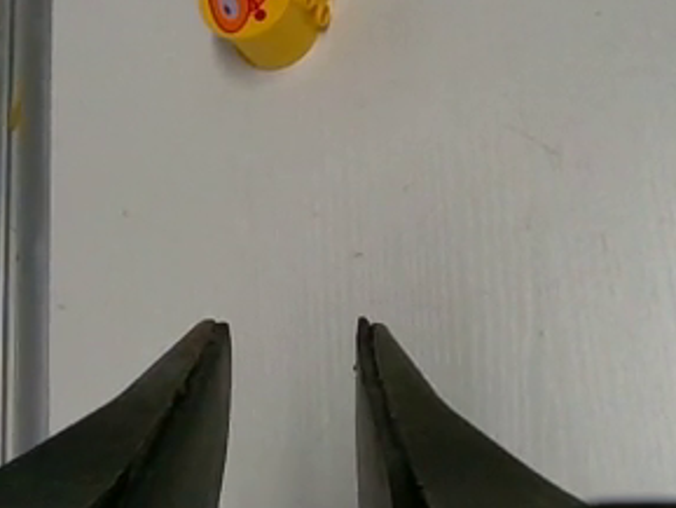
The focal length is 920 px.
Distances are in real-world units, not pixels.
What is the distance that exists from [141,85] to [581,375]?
0.21 metres

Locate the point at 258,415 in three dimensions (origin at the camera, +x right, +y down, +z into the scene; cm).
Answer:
(-2.9, 6.0, 34.0)

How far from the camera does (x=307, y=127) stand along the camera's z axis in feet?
1.17

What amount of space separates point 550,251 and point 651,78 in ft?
0.23

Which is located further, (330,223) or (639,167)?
(330,223)

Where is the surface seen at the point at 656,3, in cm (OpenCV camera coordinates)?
(11.3, -8.9, 32.4)

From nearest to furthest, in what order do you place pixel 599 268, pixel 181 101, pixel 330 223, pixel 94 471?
pixel 94 471 < pixel 599 268 < pixel 330 223 < pixel 181 101

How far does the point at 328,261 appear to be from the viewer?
34.3 centimetres

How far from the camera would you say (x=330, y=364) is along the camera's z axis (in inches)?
13.18

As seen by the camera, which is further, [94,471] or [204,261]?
[204,261]

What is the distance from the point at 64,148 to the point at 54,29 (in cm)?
5.8

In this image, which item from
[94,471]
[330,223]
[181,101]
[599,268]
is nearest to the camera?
[94,471]

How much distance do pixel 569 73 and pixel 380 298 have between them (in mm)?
106

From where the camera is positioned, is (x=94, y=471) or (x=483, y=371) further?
(x=483, y=371)

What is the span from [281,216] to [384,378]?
0.777 ft

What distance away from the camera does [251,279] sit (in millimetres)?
351

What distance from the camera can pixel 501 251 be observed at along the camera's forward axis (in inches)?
12.72

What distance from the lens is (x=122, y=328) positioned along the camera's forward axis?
36.5cm

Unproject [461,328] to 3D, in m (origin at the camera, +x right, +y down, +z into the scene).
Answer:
(0.043, 0.026, 0.322)

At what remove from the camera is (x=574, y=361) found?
308 mm

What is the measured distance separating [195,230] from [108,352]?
0.06 meters

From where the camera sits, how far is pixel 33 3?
0.42 m

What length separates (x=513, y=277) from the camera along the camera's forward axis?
1.051 feet
